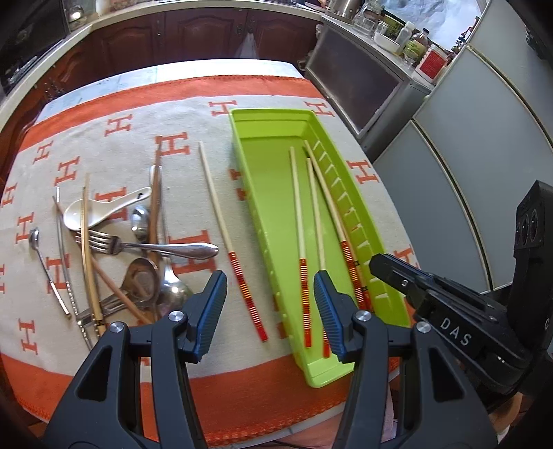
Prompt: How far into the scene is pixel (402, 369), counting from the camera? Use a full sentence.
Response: From where the picture was taken, pixel (402, 369) is about 0.058 metres away.

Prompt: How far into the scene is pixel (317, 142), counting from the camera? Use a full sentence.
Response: From where the picture was taken, pixel (317, 142) is about 0.267 metres away.

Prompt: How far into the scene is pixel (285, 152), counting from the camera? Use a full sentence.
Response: From where the picture was taken, pixel (285, 152) is about 0.276 metres away.

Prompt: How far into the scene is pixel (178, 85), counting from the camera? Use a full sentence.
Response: From where the picture was taken, pixel (178, 85) is about 0.307 metres away.

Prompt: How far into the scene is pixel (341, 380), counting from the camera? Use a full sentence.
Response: From where the picture was taken, pixel (341, 380) is about 0.163 metres away.

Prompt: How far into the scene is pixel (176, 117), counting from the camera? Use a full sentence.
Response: From where the picture was taken, pixel (176, 117) is about 0.268 metres away.

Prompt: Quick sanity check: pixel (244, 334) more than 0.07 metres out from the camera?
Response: yes

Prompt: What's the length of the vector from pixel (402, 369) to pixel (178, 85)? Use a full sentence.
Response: Taking depth into account, pixel (402, 369) and pixel (178, 85) are 0.451 metres apart.

